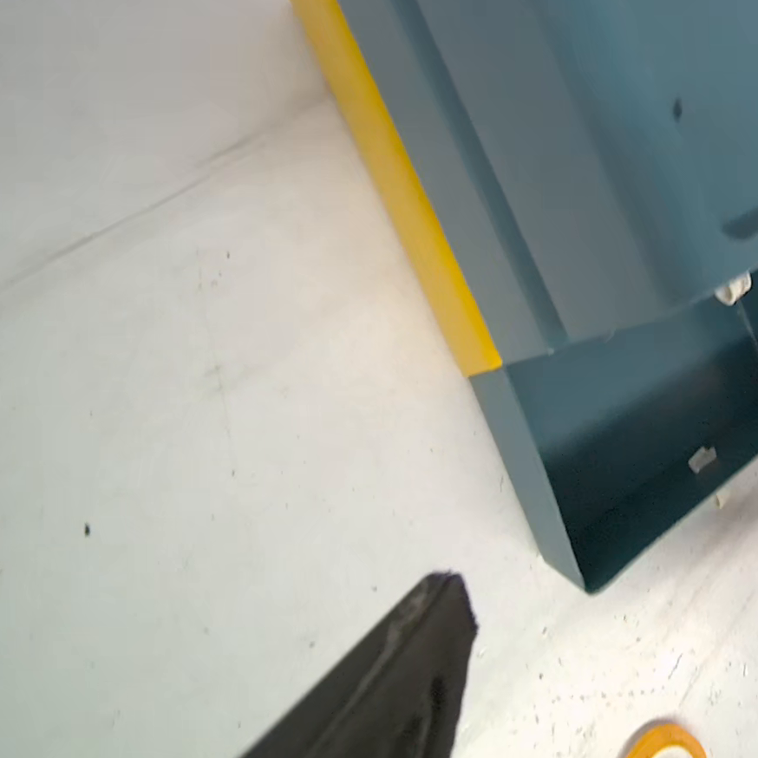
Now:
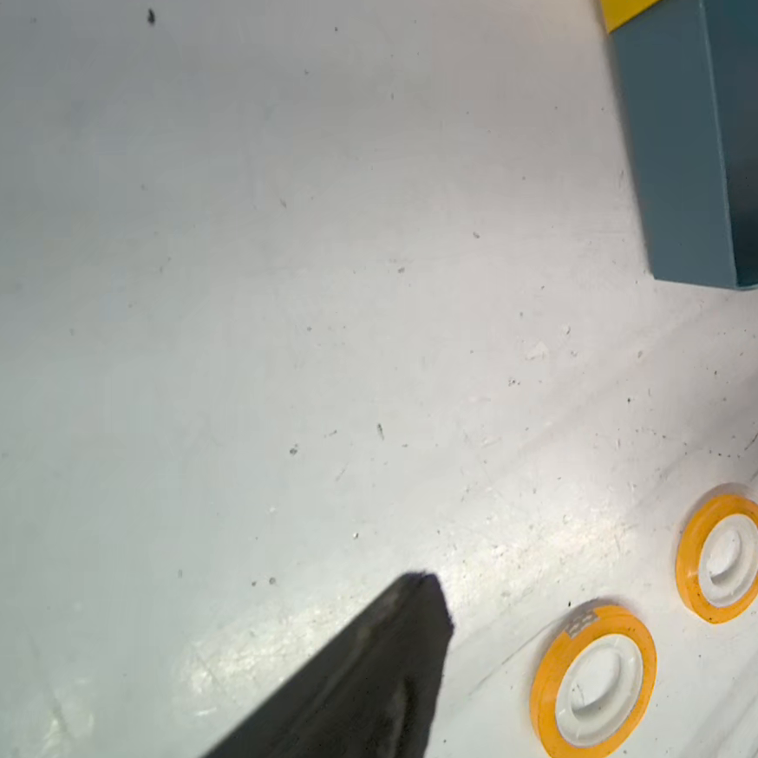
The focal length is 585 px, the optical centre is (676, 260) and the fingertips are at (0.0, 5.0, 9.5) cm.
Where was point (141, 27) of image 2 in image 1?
[80, 540]
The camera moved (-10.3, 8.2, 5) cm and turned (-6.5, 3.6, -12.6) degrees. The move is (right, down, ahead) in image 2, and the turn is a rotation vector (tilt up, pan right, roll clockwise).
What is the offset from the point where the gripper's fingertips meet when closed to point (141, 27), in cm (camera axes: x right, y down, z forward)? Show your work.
In image 1: (80, 540)
Lens distortion: small, but non-square pixels can throw off triangulation
Depth by eye ≈ 16.0 cm
Right of the camera ≈ -14.7 cm
Down from the camera ≈ -6.0 cm
From the fingertips = (right, down, depth) - fingertips = (-14.7, -6.0, 16.0) - (0.0, 5.0, 9.5) = (-14.7, -11.0, 6.5) cm
Is that point where the fingertips would close? no
